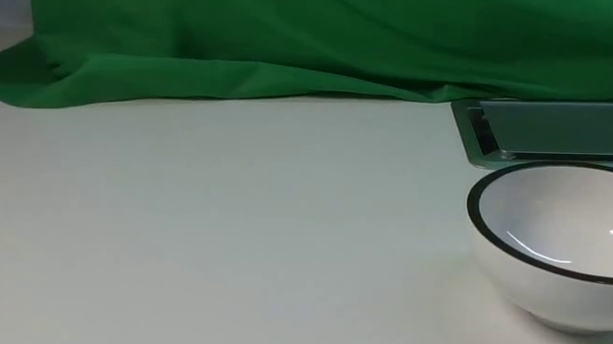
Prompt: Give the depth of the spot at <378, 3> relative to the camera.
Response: ~63.7 cm

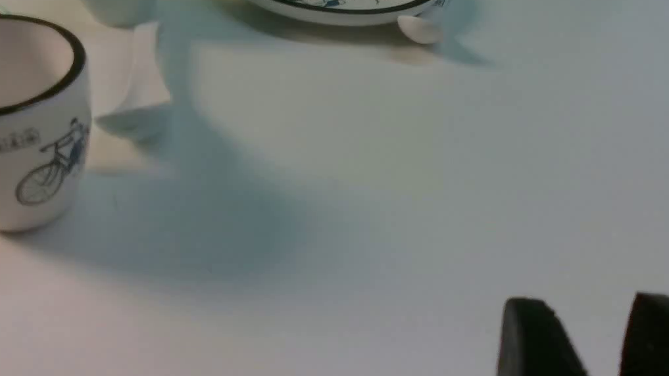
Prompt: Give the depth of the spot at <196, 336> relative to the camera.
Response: ~25.1 cm

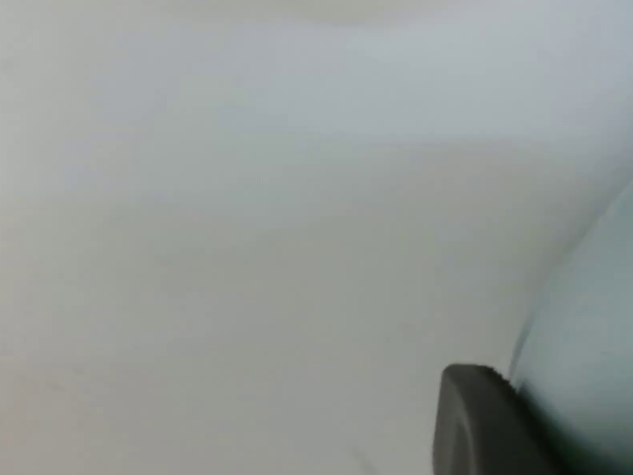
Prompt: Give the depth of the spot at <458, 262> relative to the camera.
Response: ~19.6 cm

